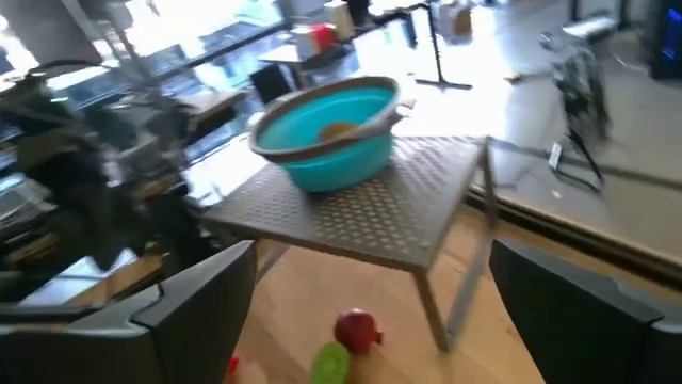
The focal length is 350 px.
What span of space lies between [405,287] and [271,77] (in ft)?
10.132

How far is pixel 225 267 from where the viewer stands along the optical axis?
0.270 ft

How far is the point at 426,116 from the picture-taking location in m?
2.758

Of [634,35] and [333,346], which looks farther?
[634,35]

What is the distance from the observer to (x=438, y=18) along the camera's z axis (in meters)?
3.963

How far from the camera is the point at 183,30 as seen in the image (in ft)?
9.934

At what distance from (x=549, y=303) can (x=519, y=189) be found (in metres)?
1.852

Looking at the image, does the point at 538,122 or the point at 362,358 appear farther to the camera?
the point at 538,122

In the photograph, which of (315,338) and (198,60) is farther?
(198,60)

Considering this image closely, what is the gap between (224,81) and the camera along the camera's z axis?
10.901ft

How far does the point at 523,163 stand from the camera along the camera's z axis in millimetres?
1895

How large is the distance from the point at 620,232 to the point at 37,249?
5.642 ft

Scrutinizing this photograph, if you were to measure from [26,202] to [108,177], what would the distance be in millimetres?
769

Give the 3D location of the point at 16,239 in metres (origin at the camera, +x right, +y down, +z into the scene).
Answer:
(-0.323, 0.047, 0.332)

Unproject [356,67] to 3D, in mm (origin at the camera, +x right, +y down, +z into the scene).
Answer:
(95, -1359, 3795)

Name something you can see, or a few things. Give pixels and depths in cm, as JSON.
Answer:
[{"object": "bowl", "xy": [327, 130], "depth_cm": 43.7}, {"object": "pomegranate", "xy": [357, 330], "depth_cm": 36.2}]

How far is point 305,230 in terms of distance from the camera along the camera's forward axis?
361 millimetres

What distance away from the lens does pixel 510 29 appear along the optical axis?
381.5 cm
